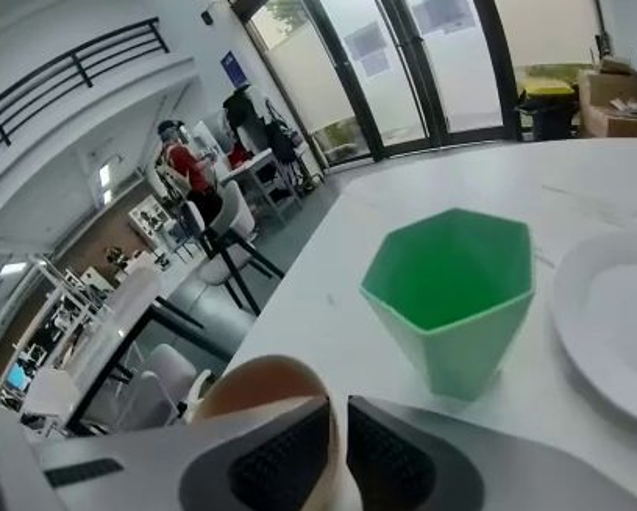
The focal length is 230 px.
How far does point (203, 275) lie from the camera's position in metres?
1.425

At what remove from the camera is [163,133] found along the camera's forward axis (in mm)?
1928

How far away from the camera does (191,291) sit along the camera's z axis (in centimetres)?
279.7

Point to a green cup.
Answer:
[447,286]

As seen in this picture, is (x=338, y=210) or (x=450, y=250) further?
(x=338, y=210)

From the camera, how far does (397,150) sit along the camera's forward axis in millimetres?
2714

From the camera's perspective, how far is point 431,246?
0.357ft

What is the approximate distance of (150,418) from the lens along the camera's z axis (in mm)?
713

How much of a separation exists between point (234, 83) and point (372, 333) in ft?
12.363

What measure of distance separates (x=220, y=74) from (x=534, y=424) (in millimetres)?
4063

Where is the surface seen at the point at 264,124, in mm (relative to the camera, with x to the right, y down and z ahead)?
(-675, -1622, 2744)

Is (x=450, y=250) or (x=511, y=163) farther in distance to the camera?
(x=511, y=163)

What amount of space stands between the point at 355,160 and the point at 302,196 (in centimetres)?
88.8

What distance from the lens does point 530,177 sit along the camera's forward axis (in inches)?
8.95

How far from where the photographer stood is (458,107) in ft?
6.516

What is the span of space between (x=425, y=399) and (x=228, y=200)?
1547mm

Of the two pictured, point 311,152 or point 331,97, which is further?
point 311,152

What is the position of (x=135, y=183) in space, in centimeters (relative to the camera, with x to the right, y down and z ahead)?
(-451.8, -184.6, 502.6)

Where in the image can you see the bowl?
(252, 385)
